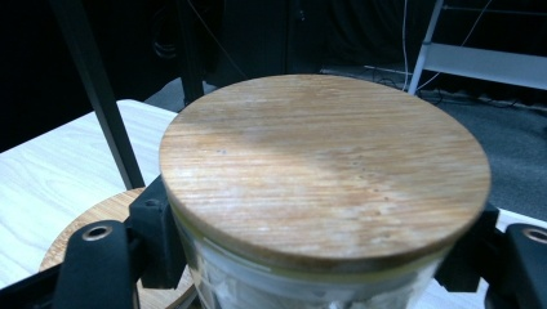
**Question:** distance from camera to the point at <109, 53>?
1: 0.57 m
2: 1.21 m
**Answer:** 2: 1.21 m

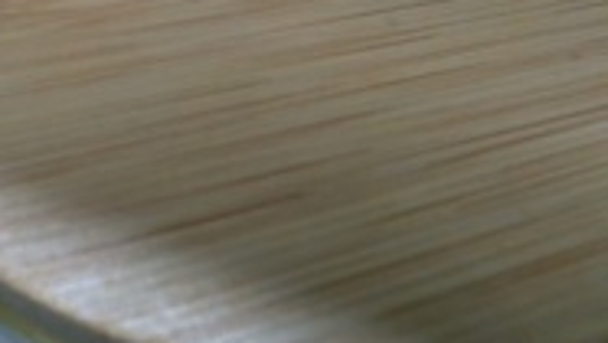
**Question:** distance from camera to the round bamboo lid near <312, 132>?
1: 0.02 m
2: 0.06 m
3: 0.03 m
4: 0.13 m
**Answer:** 2: 0.06 m

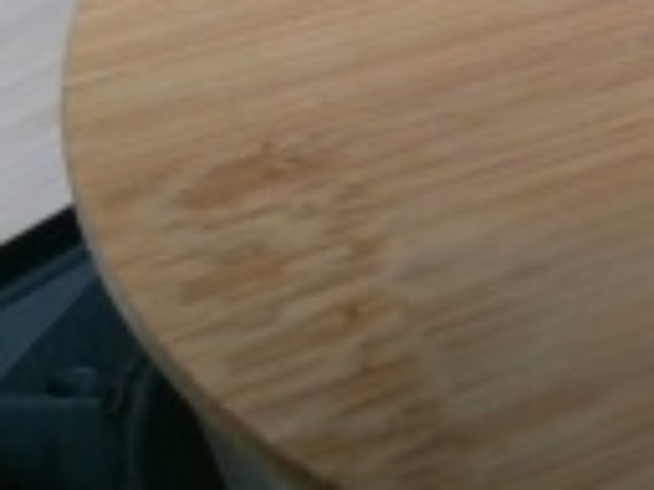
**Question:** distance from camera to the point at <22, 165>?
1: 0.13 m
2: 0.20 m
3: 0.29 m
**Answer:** 3: 0.29 m

